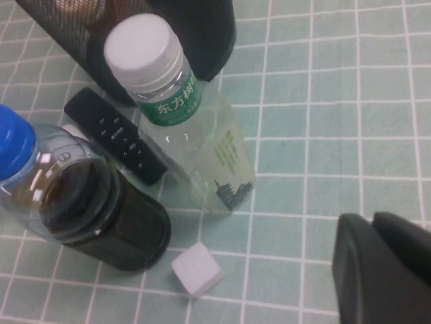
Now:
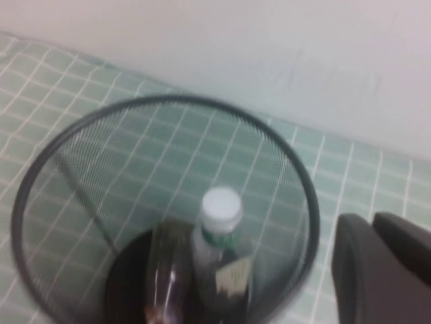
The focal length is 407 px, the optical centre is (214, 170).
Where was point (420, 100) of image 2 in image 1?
out of view
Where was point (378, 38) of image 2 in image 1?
out of view
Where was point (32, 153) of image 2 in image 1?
out of view
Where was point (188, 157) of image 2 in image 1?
out of view
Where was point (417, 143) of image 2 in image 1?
out of view
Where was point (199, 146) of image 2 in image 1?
out of view
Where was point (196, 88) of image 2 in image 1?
out of view
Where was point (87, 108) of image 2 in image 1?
out of view
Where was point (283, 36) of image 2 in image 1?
out of view
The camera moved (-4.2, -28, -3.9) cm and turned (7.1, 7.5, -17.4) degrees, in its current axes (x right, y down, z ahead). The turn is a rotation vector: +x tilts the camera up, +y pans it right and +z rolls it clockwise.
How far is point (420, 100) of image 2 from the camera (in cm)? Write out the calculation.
Match in image 1: out of view, so can't triangulate
Estimated depth ≈ 56.2 cm
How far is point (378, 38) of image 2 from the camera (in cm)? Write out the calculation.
Match in image 1: out of view, so can't triangulate
Estimated depth ≈ 50.4 cm
